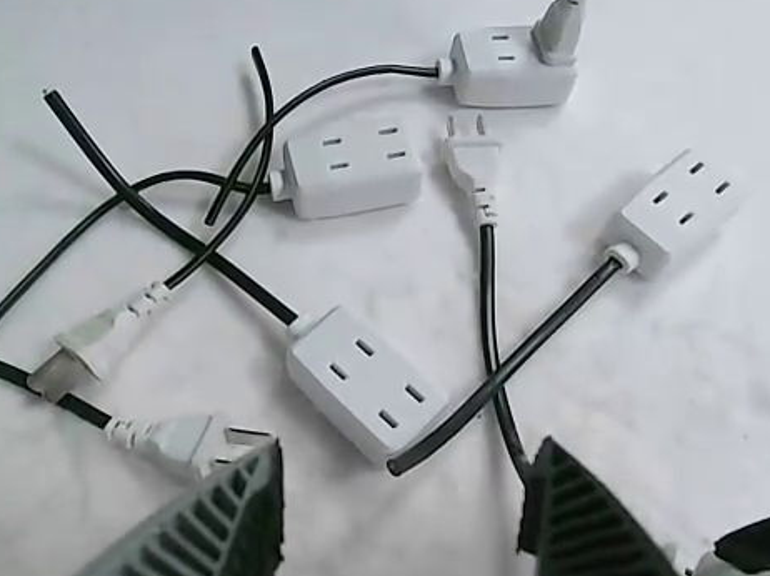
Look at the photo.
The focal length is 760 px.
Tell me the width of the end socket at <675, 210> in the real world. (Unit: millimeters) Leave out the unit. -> 25
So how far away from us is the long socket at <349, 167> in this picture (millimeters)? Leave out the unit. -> 246
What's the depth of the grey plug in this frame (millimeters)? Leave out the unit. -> 259
